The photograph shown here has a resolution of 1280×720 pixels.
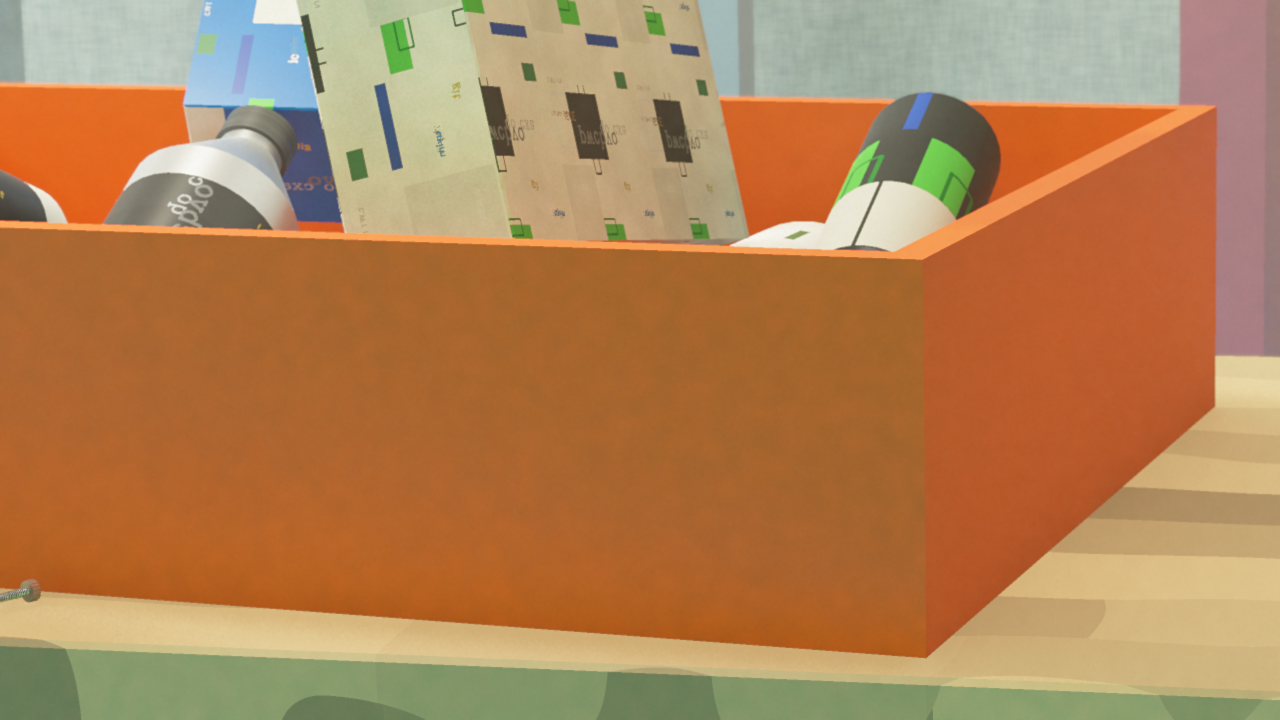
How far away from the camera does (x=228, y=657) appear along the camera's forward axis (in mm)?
1116

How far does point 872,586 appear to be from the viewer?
3.571ft

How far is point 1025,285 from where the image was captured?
3.851 feet

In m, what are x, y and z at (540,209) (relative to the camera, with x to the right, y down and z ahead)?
(-0.033, -0.050, 1.204)

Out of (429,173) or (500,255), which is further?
(429,173)

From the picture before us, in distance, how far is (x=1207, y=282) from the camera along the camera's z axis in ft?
4.69

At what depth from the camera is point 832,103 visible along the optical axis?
1475 millimetres

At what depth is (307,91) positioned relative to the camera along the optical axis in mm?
1436

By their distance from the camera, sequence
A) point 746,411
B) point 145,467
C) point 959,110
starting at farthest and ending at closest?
point 959,110 → point 145,467 → point 746,411

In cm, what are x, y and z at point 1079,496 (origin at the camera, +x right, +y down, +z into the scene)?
(15.1, 4.7, 125.2)

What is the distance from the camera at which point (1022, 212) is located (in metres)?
1.17

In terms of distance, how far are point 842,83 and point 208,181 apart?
10.664ft

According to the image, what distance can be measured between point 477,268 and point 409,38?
4.36 inches

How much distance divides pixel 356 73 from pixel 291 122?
0.791ft

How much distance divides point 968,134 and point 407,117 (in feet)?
0.91

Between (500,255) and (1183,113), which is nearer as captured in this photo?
(500,255)

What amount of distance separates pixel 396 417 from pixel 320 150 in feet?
1.09

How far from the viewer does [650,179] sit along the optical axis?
129.9 centimetres

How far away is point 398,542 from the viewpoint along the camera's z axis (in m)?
1.14

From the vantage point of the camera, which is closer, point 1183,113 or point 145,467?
point 145,467

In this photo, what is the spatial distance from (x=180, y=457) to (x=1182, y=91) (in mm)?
1465

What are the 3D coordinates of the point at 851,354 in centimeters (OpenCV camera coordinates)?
(6.2, -0.2, 107.8)

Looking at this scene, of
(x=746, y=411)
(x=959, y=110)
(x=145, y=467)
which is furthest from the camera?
(x=959, y=110)
